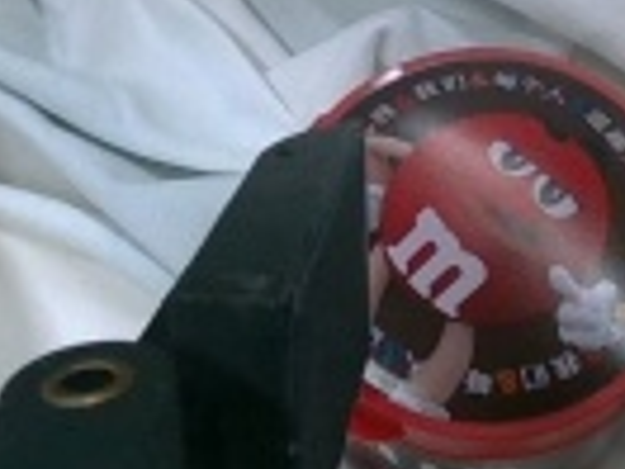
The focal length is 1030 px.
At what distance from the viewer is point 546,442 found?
0.473ft

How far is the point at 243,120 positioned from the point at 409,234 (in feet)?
0.32

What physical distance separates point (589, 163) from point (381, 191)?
0.03 metres

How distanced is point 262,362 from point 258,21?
19.8 centimetres

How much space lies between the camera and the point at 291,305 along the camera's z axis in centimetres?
7.4

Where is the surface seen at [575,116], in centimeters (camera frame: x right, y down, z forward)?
(4.2, -1.9, 15.8)

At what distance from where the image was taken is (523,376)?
14.4 centimetres

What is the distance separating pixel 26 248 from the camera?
24.9cm

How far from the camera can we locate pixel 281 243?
81mm

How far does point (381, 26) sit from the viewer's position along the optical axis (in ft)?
0.76

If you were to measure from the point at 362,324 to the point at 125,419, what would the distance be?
0.03 metres

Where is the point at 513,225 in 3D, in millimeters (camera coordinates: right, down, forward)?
(30, -1, 151)

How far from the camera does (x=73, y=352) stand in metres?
0.07

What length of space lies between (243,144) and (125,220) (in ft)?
0.10

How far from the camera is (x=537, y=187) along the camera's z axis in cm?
15.3

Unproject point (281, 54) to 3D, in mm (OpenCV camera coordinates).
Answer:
(-7, -45, 257)

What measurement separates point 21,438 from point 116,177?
170 millimetres

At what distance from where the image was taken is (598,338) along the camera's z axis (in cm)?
14.4
